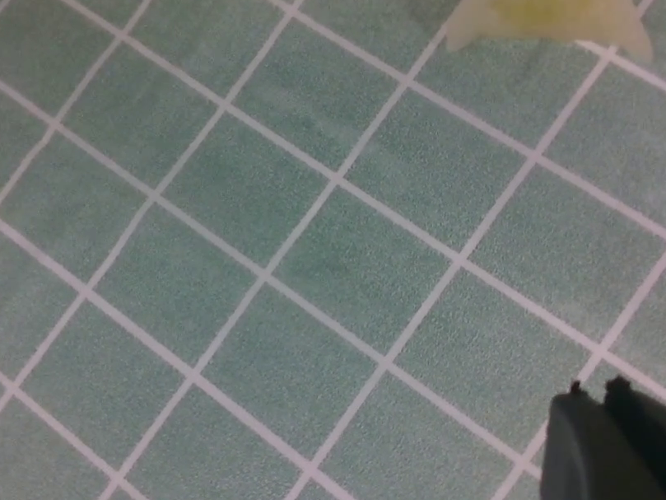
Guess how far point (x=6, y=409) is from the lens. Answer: Estimated at 24.4 cm.
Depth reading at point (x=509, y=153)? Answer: It's roughly 23.7 cm from the lens.
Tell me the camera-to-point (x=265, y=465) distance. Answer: It's about 22.8 cm away.
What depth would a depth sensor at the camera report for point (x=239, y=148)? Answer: Point (x=239, y=148) sits about 25.1 cm away.
